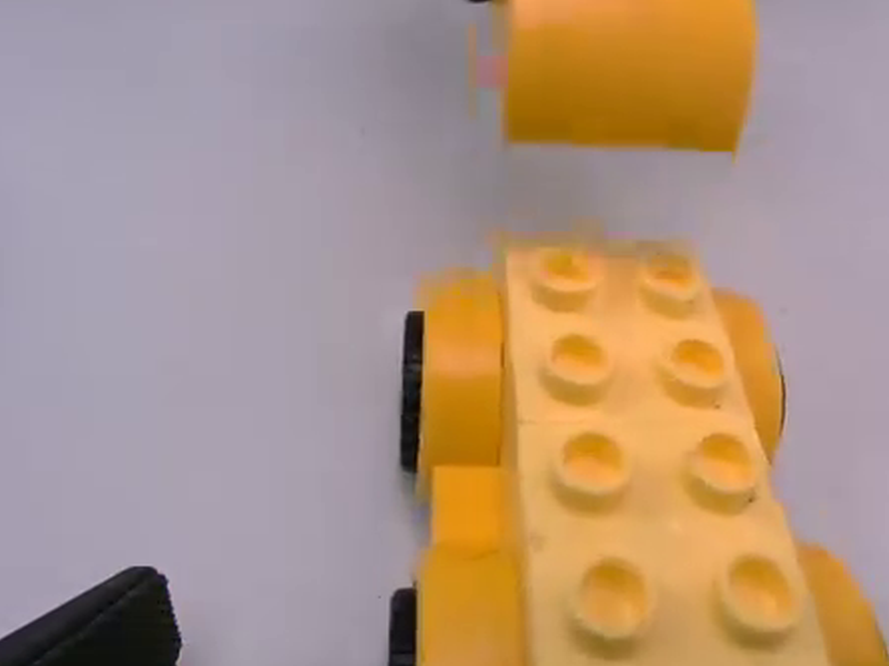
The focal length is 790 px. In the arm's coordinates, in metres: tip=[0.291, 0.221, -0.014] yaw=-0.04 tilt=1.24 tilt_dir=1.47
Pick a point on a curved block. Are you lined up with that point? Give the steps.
Curved block: at (624, 42)
Spot straight below the gripper: (548, 607)
Offset right in the image ≈ 0.004 m
Offset up in the image ≈ 0.057 m
Image right, in the arm's axes = (cos(yaw), sin(yaw)) = (cos(-0.04), sin(-0.04)) = (0.999, -0.040)
Image up, in the arm's axes = (-sin(yaw), cos(yaw)) = (0.040, 0.999)
Move = offset right * image right + offset up * image up = 0.004 * (0.999, -0.040) + 0.057 * (0.040, 0.999) = (0.006, 0.057) m
New position = tip + move = (0.291, 0.221) + (0.006, 0.057) = (0.297, 0.278) m
Distance to move = sqrt(0.006^2 + 0.057^2) = 0.057 m
Lined up (within 0.02 m)? 0.057 >= 0.02, so no
